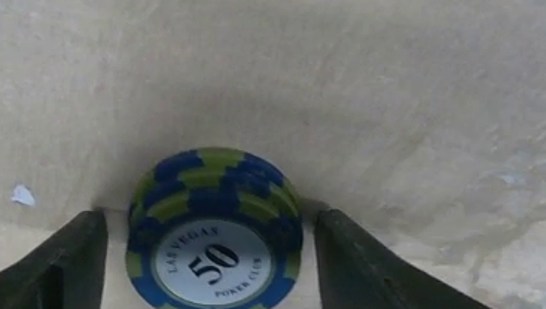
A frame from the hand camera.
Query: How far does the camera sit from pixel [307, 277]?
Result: 16.3 centimetres or so.
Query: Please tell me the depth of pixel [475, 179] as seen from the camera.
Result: Depth: 14.9 centimetres.
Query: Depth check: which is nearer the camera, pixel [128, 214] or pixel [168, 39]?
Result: Pretty sure it's pixel [168, 39].
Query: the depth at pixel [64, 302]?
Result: Close to 10.5 centimetres.
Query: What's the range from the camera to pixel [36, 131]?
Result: 13.4 centimetres or so.
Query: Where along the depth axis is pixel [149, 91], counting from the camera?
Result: It's about 13.1 centimetres away.
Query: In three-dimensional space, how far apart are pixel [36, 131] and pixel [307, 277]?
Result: approx 7.4 centimetres
